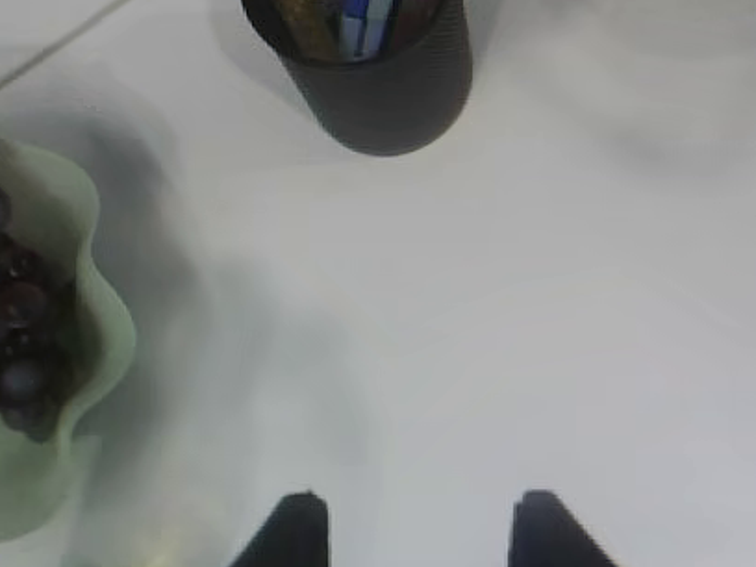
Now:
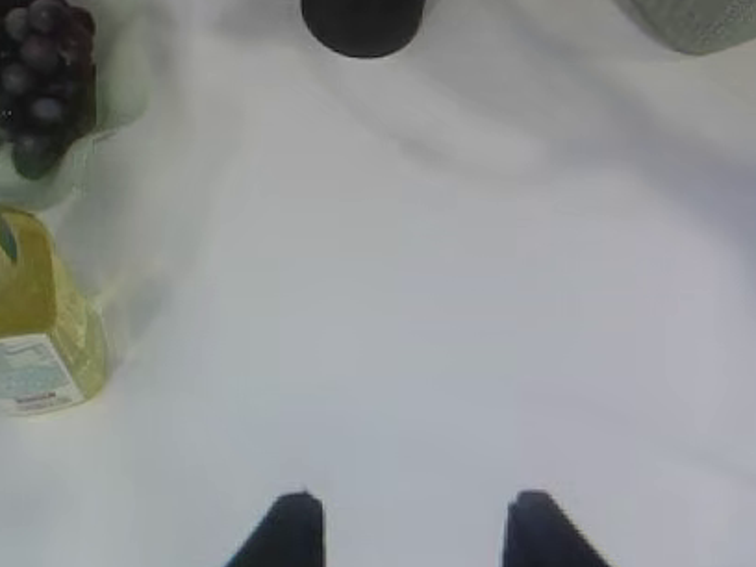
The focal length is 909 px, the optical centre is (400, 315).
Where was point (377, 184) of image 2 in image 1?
[457, 333]
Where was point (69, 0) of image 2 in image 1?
[8, 231]
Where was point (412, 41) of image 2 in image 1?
[468, 101]
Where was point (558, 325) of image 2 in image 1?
[750, 487]
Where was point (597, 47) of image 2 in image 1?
[736, 32]
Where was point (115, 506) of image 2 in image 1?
out of view
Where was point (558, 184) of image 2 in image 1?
[713, 269]
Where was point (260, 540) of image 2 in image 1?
on the gripper
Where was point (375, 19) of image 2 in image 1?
[401, 119]
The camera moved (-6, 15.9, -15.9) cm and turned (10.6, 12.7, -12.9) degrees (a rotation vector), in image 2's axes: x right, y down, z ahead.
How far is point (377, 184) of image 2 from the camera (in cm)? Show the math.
In image 1: (457, 333)
Lens distortion: small
Without the rotation = (457, 333) rotated by (-10.6, -12.7, 12.9) degrees = (229, 494)
Disparity in y = 494 − 184 = 310 px
Pixels from centre = 494 − 315 = 179 px
Depth = (focal length × move down − pixels from centre × move ahead) / disparity = (909 × 15.9 − 179 × (-15.9)) / 310 = (14453.1 − (-2846.1)) / 310 = 17299.2 / 310 = 55.8 cm
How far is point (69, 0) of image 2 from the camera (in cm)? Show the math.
In image 1: (8, 231)
Lens distortion: small
Without the rotation = (8, 231) rotated by (-10.6, -12.7, 12.9) degrees = (-240, 278)
Disparity in x = -240 − 69 = -309 px
Pixels from centre = -240 − 400 = -640 px
Depth = (focal length × move right − pixels from centre × move ahead) / disparity = (909 × (-6) − (-640) × (-15.9)) / (-309) = (-5454 − 10176) / (-309) = -15630 / (-309) = 50.6 cm
